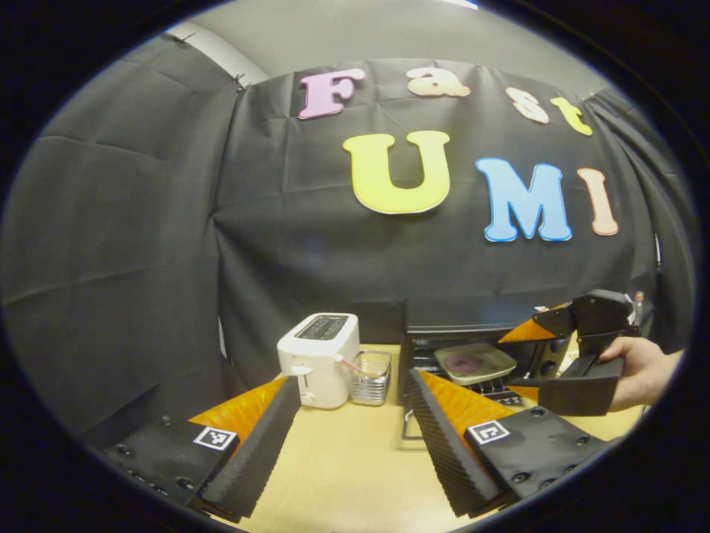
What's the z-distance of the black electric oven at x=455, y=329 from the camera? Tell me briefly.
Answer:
Somewhere near 14.7 inches.
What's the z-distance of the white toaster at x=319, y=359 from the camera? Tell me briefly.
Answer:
Somewhere near 15.9 inches.
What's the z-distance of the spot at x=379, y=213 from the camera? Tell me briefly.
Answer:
Somewhere near 28.8 inches.
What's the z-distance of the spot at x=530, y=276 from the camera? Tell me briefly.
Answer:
Somewhere near 25.3 inches.
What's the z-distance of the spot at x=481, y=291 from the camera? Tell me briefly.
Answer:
Somewhere near 27.0 inches.
